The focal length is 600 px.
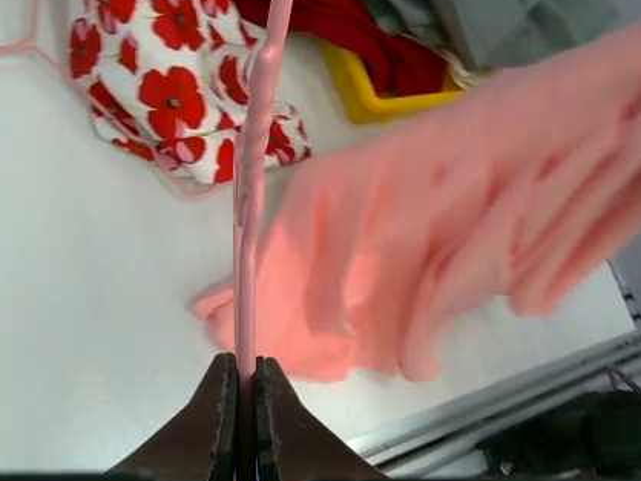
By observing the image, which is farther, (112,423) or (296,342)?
(296,342)

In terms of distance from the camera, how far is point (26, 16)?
589mm

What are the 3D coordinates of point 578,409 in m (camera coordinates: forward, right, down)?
(0.656, 0.276, 0.183)

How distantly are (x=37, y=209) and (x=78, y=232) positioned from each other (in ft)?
0.137

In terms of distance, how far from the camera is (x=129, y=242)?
55.6 centimetres

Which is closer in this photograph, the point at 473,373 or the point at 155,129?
the point at 155,129

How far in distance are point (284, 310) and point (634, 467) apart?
14.43 inches

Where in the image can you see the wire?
(246,222)

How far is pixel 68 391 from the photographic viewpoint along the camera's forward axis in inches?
19.03

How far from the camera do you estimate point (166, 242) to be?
0.573m

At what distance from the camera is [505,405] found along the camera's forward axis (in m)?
0.697

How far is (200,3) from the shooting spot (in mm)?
558

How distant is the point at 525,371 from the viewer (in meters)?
0.729

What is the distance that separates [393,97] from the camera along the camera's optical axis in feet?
2.464

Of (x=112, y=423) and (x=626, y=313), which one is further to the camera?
(x=626, y=313)

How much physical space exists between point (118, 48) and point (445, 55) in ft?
1.370

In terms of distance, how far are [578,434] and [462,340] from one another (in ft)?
0.499

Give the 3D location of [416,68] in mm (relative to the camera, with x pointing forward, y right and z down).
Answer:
(740, 111, -203)
